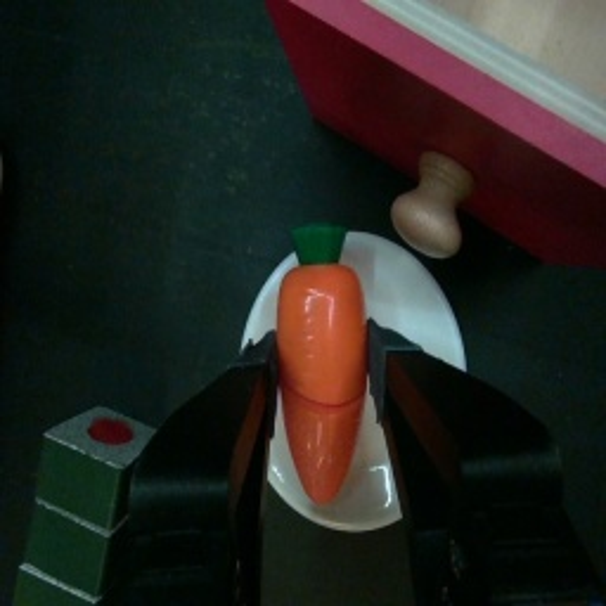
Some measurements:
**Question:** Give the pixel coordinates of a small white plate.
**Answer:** (434, 313)

